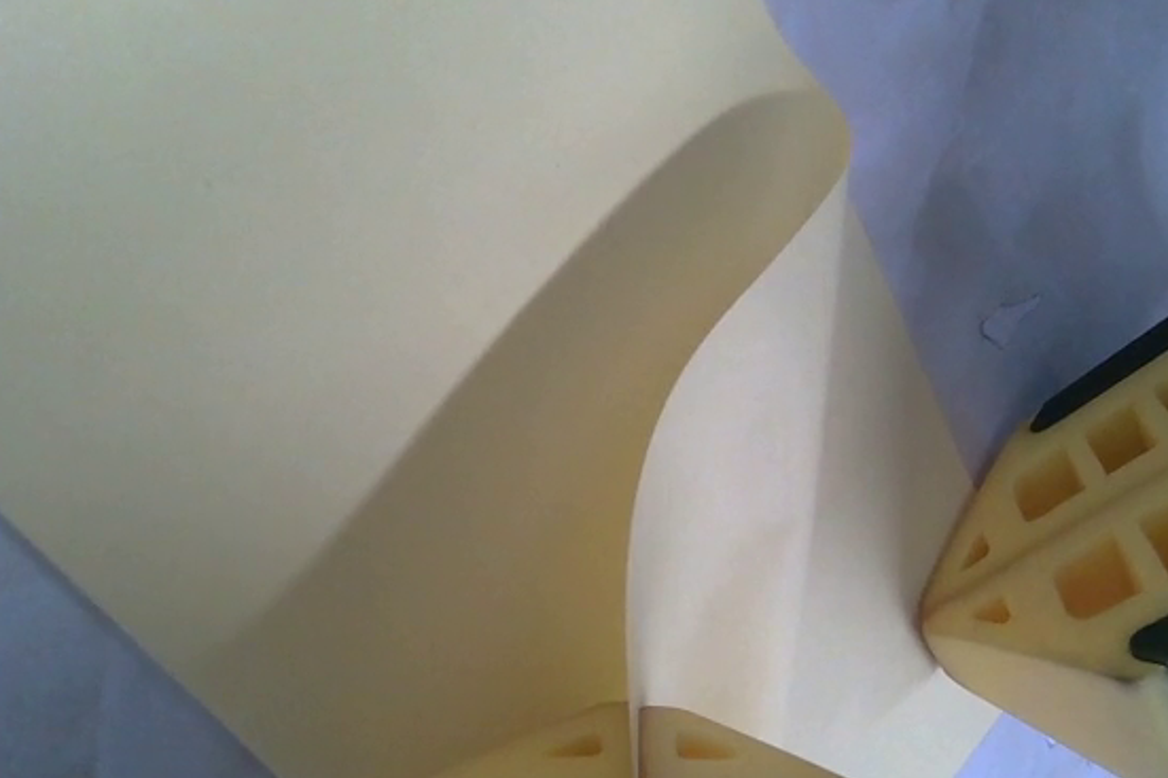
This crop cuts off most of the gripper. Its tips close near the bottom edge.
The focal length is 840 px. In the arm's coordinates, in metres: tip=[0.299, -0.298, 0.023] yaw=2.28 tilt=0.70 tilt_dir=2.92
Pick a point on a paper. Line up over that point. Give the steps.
Paper: at (365, 232)
Going straight down, the gripper lands at: (598, 724)
Error right in the picture: about -0.027 m
Error up in the picture: about 0.056 m
Picture right, in the arm's axes = (cos(yaw), sin(yaw)) = (cos(2.28), sin(2.28)) = (-0.651, 0.759)
Picture up, in the arm's axes = (-sin(yaw), cos(yaw)) = (-0.759, -0.651)
Move = error right * picture right + error up * picture up = -0.027 * (-0.651, 0.759) + 0.056 * (-0.759, -0.651) = (-0.025, -0.057) m
Target = tip + move = (0.299, -0.298) + (-0.025, -0.057) = (0.274, -0.355) m
Distance to move = sqrt((-0.025)^2 + (-0.057)^2) = 0.062 m
Lined up to begin with (within 0.02 m)? 0.062 >= 0.02, so no
